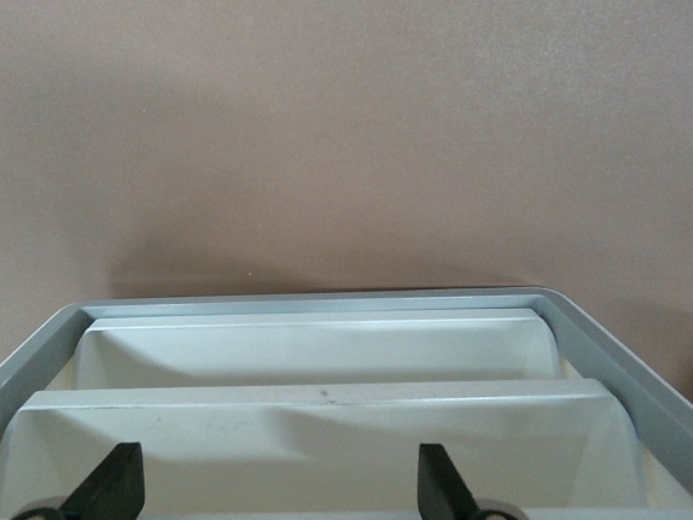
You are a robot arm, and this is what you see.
Horizontally, the white drawer fronts located at (319, 422) is offset from the gripper to the right.
Counting only the direction the gripper points, the white drawer fronts located at (319, 422) is ahead of the jaw tips by 3.2 centimetres.
